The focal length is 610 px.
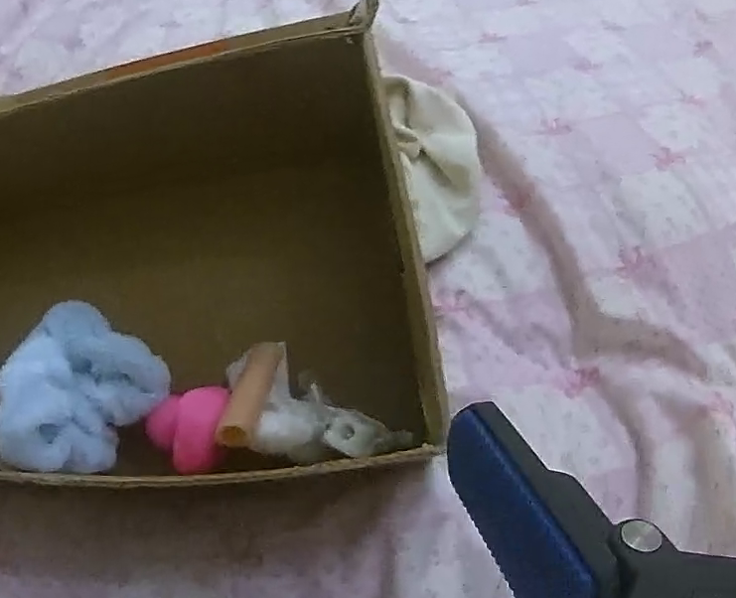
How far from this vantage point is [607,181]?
0.383 meters

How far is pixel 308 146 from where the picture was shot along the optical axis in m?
0.334

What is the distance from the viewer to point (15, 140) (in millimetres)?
281

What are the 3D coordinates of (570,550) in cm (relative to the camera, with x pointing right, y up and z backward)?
(3.0, -3.4, -7.7)

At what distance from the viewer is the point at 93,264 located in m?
0.343

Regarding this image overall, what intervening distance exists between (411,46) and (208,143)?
26.8 cm

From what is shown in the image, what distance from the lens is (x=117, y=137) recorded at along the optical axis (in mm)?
298

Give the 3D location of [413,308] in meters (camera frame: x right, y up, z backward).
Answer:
(0.019, -0.004, -0.255)

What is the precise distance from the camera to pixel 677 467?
249 millimetres

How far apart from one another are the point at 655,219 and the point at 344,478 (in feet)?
0.802

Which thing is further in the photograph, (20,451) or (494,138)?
(494,138)

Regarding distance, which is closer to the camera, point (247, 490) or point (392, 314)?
point (247, 490)

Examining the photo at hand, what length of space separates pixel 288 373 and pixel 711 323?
0.241m

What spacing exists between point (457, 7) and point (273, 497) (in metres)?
0.489

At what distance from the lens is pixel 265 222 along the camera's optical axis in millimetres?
344

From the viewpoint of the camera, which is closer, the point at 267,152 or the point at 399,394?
the point at 399,394

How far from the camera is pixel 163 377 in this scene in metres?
0.281
